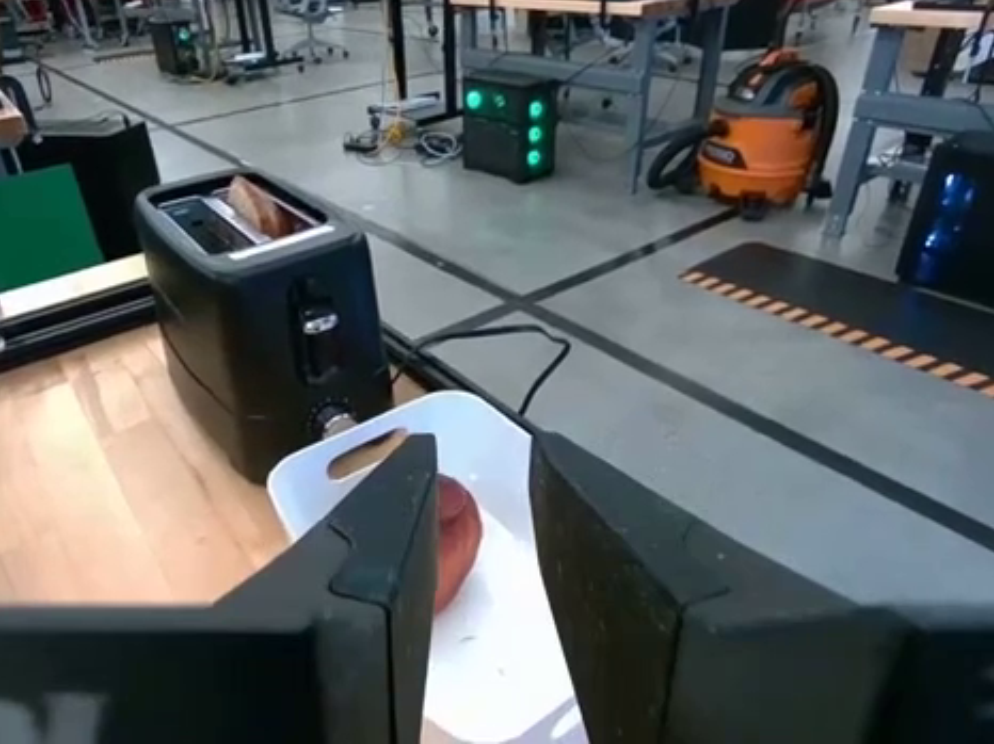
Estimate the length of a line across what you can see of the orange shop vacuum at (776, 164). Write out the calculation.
True span ≈ 60.9 cm
Opposite edges: (715, 104), (813, 200)
Span in the image = √((813 − 715)² + (200 − 104)²) = 137 px
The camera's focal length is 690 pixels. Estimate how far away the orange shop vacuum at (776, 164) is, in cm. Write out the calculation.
Depth = focal length × true span / span in the image = 690 × 60.9 / 137 = 306.7 cm
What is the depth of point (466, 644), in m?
0.365
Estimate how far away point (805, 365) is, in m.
2.026
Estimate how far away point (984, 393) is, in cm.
185.7
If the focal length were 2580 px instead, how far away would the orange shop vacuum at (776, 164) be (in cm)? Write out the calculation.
Depth = focal length × true span / span in the image = 2580 × 60.9 / 137 = 1146.9 cm
